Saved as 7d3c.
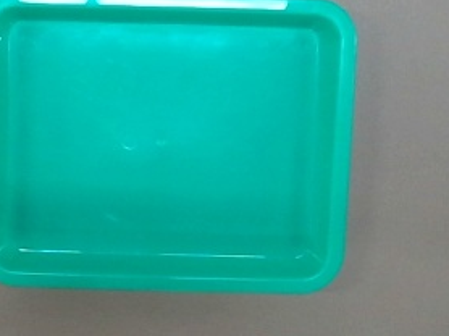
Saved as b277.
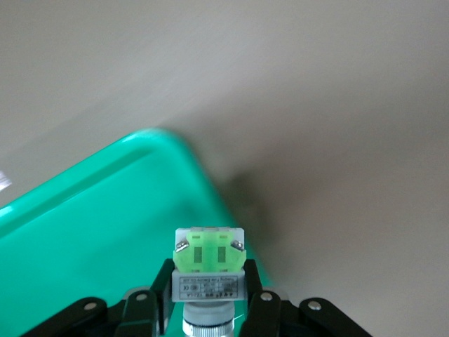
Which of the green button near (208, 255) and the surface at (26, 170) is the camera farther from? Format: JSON {"value": "surface at (26, 170)"}
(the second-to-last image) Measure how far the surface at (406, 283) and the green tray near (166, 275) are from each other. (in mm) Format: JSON {"value_mm": 236}
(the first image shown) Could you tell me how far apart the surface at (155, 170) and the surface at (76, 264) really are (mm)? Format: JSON {"value_mm": 113}
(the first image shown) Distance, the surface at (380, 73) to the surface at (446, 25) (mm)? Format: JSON {"value_mm": 74}
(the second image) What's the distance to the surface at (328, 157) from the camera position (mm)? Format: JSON {"value_mm": 267}
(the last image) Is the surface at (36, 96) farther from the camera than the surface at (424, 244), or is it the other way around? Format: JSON {"value": "surface at (424, 244)"}
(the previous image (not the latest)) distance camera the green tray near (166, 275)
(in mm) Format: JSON {"value_mm": 576}
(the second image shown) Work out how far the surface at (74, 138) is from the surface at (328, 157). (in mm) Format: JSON {"value_mm": 243}
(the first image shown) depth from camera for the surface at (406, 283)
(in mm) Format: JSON {"value_mm": 644}
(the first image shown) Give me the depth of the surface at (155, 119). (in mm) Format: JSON {"value_mm": 578}
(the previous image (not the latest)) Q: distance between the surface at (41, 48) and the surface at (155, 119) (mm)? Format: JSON {"value_mm": 123}
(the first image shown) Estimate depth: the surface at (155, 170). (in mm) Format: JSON {"value_mm": 587}
